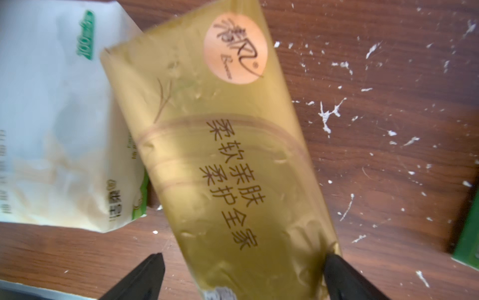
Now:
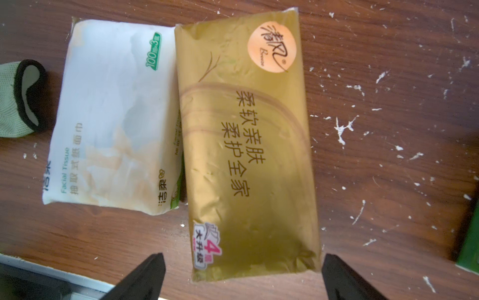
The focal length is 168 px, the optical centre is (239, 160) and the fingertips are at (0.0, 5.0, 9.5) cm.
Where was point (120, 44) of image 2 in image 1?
[42, 27]
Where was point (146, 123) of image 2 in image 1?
[83, 127]
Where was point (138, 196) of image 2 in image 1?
[82, 212]
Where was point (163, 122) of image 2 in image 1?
[107, 126]
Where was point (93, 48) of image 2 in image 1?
[10, 35]
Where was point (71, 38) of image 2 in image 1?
out of view
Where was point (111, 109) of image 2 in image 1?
[38, 111]
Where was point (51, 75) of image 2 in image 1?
out of view
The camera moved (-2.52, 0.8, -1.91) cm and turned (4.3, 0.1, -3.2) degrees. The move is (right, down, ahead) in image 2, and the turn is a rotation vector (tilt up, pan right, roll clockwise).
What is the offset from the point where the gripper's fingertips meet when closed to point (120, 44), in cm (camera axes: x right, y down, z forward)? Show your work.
Same point in image 1: (42, 27)
Lens distortion: small
Corrected for the turn = (42, 27) rotated by (-4.3, -0.1, 3.2) degrees = (59, 36)
Disparity in x = 59 - 120 = -61 px
Pixels from centre = 59 - 239 = -180 px
Depth = (focal length · move right - pixels from centre · move ahead) / disparity = (168 · (-2.52) - (-180) · (-1.91)) / (-61) = (-423.36 - 343.8) / (-61) = -767.16 / (-61) = 12.6 cm
Right of the camera ≈ -9.0 cm
Down from the camera ≈ -8.2 cm
From the fingertips = (right, down, depth) - fingertips = (-9.0, -8.2, 12.6) - (0.0, 5.0, 9.5) = (-9.0, -13.2, 3.1) cm
Would closing now pinch that exact spot? no
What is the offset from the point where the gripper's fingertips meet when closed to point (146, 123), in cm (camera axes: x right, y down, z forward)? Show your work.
Same point in image 1: (83, 127)
Lens distortion: small
Corrected for the turn = (83, 127) rotated by (-4.3, -0.1, 3.2) degrees = (86, 131)
Disparity in x = 86 - 146 = -60 px
Pixels from centre = 86 - 239 = -153 px
Depth = (focal length · move right - pixels from centre · move ahead) / disparity = (168 · (-2.52) - (-153) · (-1.91)) / (-60) = (-423.36 - 292.23) / (-60) = -715.59 / (-60) = 11.9 cm
Right of the camera = (x - centre x) · depth / focal length = (146 - 239) · 11.9 / 168 = -6.6 cm
Down from the camera = (y - centre y) · depth / focal length = (123 - 160) · 11.9 / 168 = -2.6 cm
From the fingertips = (right, down, depth) - fingertips = (-6.6, -2.6, 11.9) - (0.0, 5.0, 9.5) = (-6.6, -7.6, 2.4) cm
Would closing now pinch that exact spot? no
